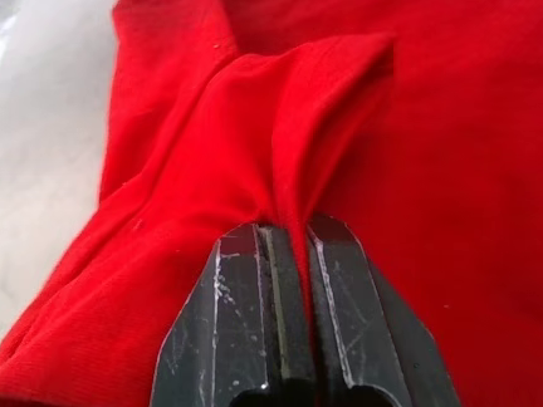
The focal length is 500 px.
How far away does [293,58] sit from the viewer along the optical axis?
0.395 ft

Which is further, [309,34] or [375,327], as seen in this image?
[309,34]

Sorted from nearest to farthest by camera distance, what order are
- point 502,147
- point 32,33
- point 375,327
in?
point 375,327, point 502,147, point 32,33

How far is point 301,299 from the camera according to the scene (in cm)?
6.8

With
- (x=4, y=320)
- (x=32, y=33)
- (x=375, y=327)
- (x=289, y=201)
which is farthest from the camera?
(x=32, y=33)

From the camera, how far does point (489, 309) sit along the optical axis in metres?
0.09

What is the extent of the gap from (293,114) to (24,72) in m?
0.20

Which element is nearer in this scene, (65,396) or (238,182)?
(65,396)

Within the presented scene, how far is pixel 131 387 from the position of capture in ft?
0.25

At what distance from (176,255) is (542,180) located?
0.254ft

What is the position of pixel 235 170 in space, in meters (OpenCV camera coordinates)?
(-0.008, -0.007, 0.108)

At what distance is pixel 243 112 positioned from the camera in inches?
4.65

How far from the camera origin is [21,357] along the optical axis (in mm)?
79

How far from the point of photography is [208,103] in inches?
5.13

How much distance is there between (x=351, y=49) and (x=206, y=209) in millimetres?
47

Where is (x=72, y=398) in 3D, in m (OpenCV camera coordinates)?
(-0.031, 0.031, 0.075)

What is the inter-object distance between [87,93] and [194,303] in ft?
0.55

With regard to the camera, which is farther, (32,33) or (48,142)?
(32,33)

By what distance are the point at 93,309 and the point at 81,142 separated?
0.12 metres

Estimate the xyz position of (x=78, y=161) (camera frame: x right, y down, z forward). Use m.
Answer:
(-0.072, -0.016, 0.179)

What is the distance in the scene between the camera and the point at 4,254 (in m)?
0.16

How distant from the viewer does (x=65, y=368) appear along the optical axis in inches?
3.03
